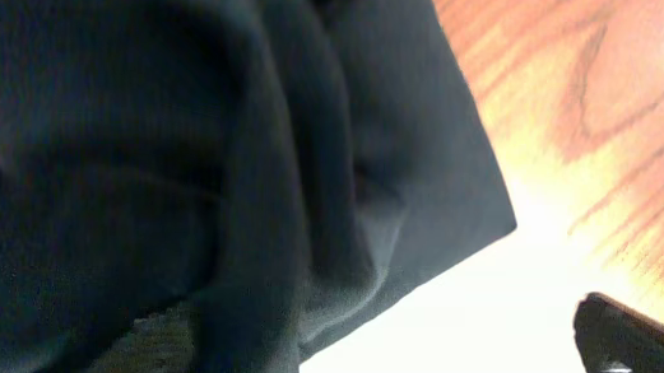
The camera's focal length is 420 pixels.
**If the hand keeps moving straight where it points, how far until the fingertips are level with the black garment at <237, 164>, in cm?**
5.6

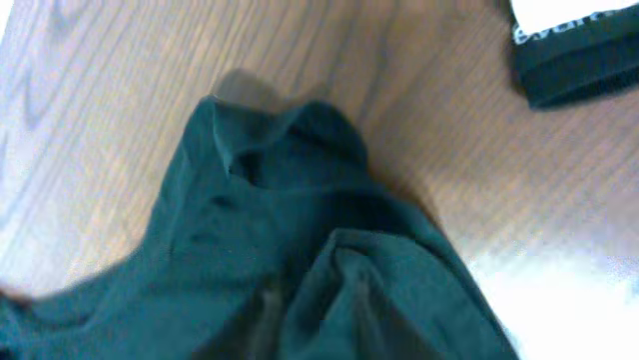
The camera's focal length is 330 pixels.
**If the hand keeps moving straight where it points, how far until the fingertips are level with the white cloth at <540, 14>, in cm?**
6.7

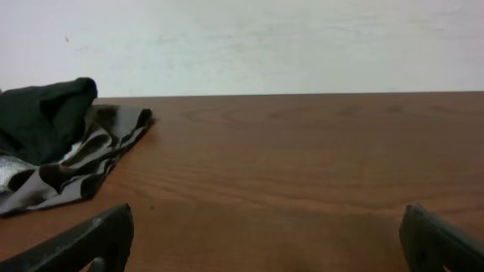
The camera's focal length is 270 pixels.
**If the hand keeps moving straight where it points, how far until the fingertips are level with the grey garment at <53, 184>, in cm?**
23.0

